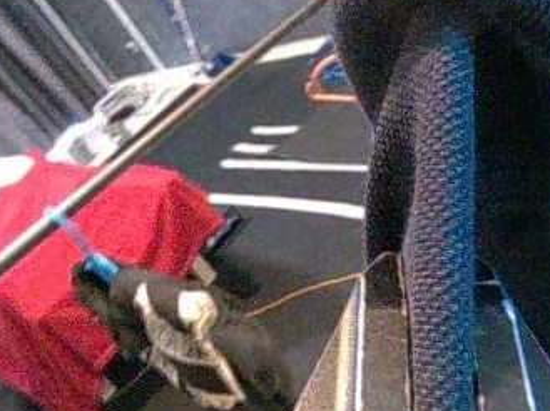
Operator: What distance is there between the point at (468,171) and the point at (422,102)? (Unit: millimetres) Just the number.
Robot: 10
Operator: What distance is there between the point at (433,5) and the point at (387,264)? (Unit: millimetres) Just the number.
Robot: 33
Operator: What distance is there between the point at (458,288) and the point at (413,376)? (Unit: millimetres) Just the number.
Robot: 10
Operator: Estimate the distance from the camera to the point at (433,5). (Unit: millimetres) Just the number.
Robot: 82
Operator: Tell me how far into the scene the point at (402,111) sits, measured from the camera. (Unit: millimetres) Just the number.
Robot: 84
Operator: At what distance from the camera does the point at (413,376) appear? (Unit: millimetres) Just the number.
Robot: 70
